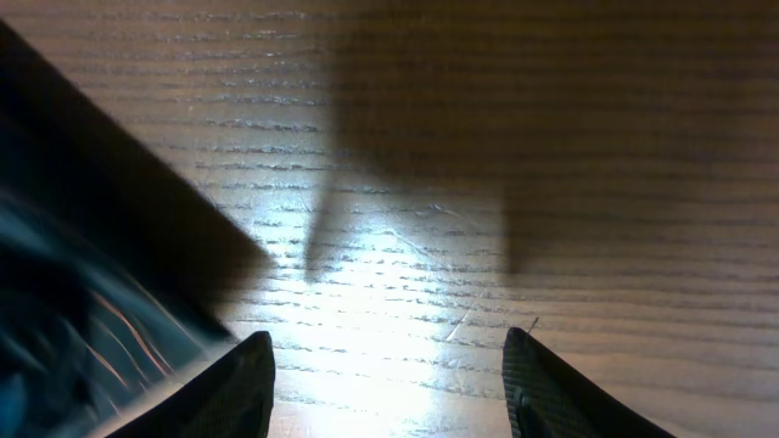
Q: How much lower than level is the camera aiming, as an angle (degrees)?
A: 68°
